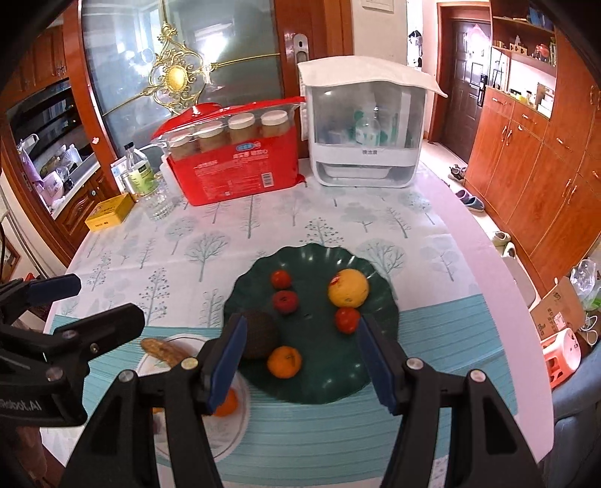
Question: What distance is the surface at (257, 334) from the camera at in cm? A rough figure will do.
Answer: 25cm

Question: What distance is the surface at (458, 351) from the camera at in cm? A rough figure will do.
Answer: 26cm

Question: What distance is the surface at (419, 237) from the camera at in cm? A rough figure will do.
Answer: 40cm

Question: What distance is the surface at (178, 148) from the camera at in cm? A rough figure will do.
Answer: 39cm

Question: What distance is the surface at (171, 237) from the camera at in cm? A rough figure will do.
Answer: 46cm

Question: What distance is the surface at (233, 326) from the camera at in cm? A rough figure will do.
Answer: 10cm

